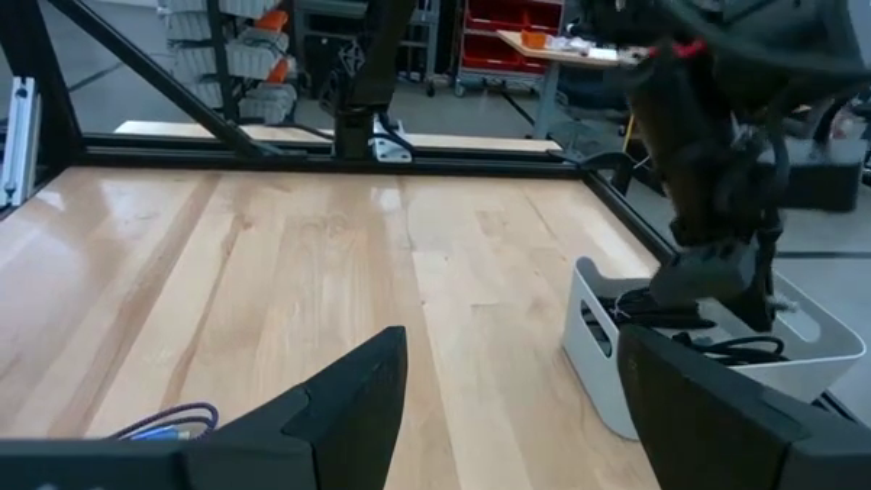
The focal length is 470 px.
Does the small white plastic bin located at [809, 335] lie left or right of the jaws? Right
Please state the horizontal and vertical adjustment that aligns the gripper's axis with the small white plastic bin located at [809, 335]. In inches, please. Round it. Right: 11 in, then down: 5 in
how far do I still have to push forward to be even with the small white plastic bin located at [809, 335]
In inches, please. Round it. ~9 in
